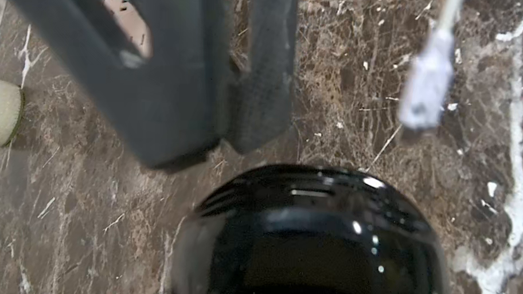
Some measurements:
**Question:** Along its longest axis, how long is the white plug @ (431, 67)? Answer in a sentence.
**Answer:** Measured end to end, the white plug @ (431, 67) is approximately 4.9 cm.

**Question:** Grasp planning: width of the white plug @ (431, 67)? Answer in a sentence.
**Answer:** To fit around the white plug @ (431, 67), the fingers should spread 2.1 cm.

